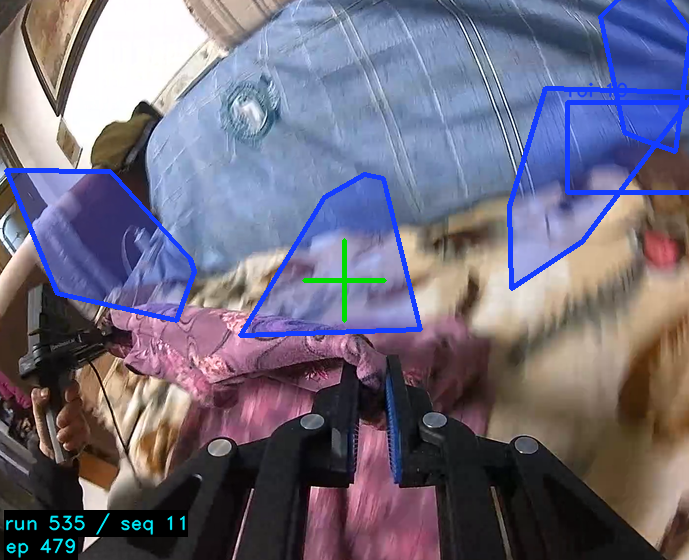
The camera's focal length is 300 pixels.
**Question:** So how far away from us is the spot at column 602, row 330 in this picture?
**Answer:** The camera is 18.4cm from the spot at column 602, row 330.

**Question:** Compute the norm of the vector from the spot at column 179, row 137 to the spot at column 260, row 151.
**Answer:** Straight line: 27.0cm.

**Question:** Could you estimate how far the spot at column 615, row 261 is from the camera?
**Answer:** 21.8cm, roughly.

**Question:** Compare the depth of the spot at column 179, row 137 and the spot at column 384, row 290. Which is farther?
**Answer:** The spot at column 179, row 137, I'd say.

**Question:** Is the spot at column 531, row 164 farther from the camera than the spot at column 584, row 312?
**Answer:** Yes

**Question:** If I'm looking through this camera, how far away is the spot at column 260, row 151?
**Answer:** 49.4cm from the camera.

